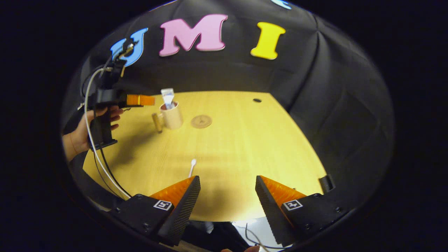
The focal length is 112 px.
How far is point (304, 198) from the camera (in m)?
0.06
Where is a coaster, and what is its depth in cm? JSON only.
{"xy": [201, 121], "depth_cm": 46.6}
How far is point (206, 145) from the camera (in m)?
0.37
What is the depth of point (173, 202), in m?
0.08
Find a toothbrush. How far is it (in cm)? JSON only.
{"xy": [192, 165], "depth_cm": 30.6}
